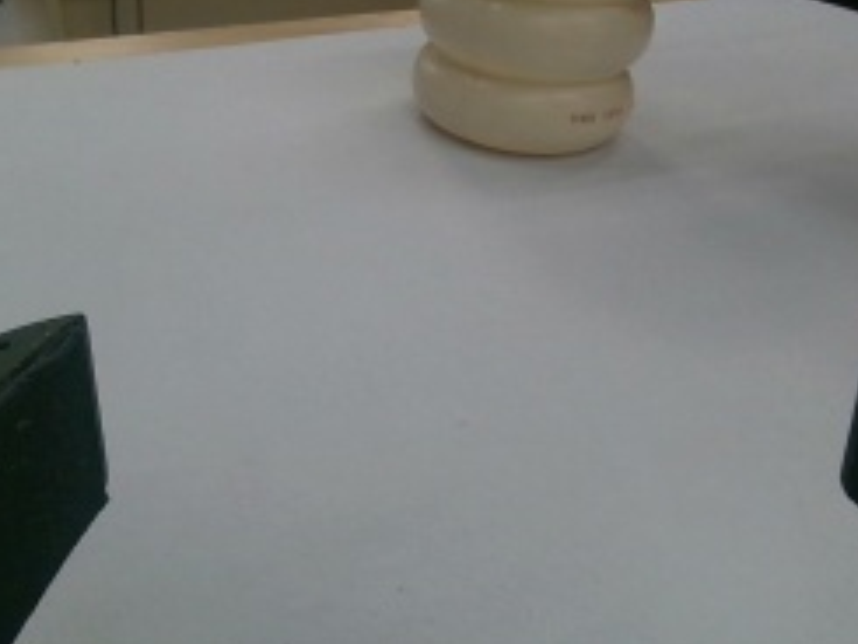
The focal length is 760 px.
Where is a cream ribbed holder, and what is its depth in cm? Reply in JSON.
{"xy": [534, 5], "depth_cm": 30.1}
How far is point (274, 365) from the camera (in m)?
0.215
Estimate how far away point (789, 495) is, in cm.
19.0
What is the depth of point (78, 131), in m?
0.328
